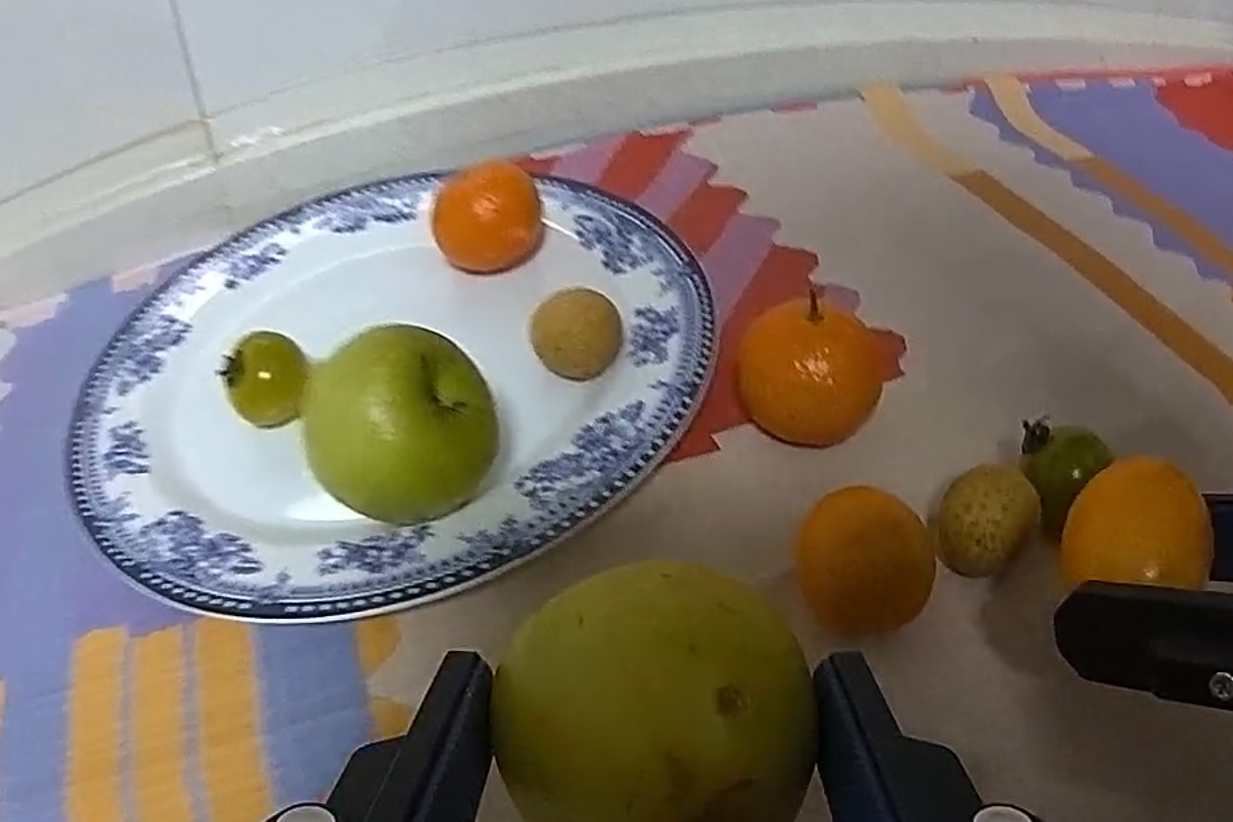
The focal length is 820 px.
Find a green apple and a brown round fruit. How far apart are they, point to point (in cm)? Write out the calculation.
Green apple: at (401, 423), depth: about 18.0 cm
Brown round fruit: at (575, 334), depth: about 23.3 cm
Offset across the image: about 4.4 cm
Depth offset = 23.3 - 18.0 = 5.3 cm
Total distance = sqrt(offset across the image^2 + depth offset^2) = sqrt(4.4^2 + 5.3^2) = 6.9 cm
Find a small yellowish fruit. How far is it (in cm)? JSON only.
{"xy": [987, 519], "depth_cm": 18.1}
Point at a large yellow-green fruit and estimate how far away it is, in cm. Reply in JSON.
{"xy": [655, 723], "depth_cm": 9.4}
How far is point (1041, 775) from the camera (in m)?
0.154
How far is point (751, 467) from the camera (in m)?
0.222
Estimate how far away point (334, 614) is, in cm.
17.6
